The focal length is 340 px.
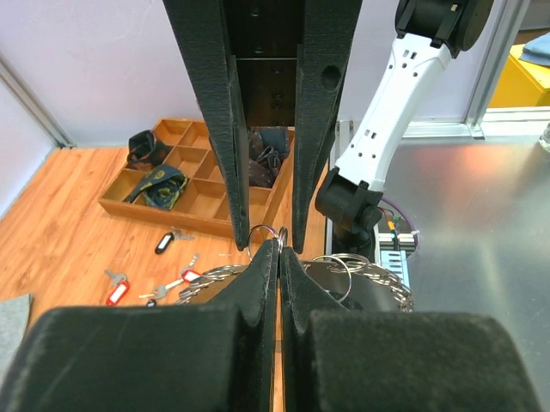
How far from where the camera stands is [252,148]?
2.112 ft

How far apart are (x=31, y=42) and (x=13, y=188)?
0.330 metres

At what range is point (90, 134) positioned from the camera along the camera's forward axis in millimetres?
887

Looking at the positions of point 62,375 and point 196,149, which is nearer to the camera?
point 62,375

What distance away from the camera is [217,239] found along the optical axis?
61.8 centimetres

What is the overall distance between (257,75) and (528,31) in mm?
2008

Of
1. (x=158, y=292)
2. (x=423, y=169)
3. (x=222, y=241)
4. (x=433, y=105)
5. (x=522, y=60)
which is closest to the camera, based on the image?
(x=158, y=292)

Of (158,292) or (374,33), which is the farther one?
(374,33)

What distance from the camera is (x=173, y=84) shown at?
29.15 inches

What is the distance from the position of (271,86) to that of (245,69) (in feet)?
0.057

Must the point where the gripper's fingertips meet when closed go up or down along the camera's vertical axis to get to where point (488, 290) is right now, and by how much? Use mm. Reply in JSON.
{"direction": "down", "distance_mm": 102}

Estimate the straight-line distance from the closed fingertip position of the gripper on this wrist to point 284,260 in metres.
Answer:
0.031

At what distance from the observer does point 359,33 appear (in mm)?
617

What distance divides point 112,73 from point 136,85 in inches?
2.12

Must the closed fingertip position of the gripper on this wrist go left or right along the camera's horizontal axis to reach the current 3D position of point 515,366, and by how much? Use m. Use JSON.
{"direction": "right", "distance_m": 0.023}

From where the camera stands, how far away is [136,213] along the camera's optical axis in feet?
2.130

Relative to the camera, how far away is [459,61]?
62.3 cm

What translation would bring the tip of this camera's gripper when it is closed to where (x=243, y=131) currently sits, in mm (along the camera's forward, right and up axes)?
(10, -17, 55)

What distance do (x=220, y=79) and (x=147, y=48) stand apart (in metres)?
0.659

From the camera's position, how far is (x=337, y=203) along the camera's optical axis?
0.463 meters

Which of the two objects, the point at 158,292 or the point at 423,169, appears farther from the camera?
the point at 423,169

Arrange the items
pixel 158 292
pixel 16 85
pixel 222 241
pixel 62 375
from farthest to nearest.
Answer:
1. pixel 16 85
2. pixel 222 241
3. pixel 158 292
4. pixel 62 375

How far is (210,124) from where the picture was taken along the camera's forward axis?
142mm

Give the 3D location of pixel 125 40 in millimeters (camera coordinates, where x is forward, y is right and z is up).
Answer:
(671, -314, 341)

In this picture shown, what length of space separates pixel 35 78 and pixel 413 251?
0.895 meters

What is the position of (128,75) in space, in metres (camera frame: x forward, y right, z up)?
(0.733, -0.335, 0.296)

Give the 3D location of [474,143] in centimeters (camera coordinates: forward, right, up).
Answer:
(67.8, 39.6, 13.3)
